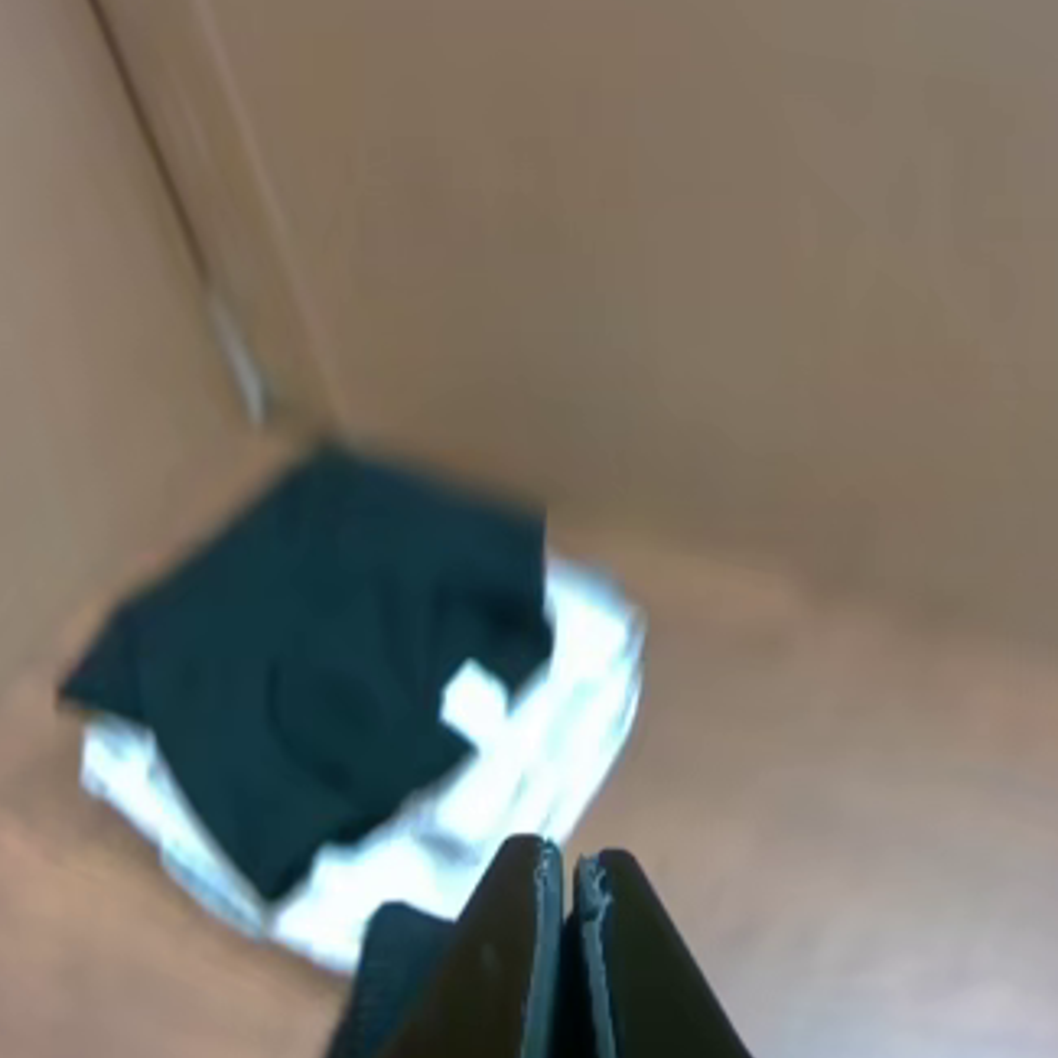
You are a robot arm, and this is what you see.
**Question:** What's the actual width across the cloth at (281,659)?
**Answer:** 254 millimetres.

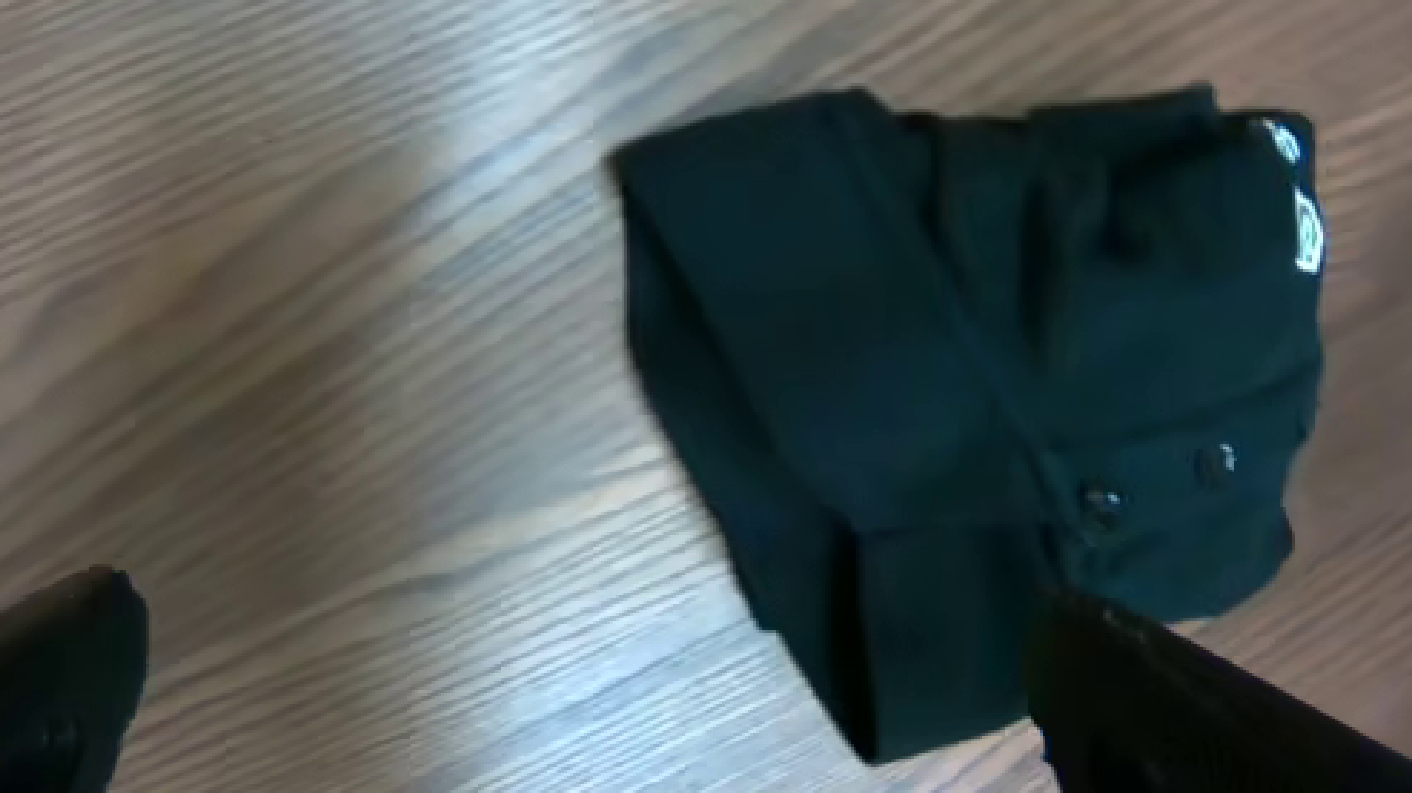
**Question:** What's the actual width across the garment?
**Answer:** 193 millimetres.

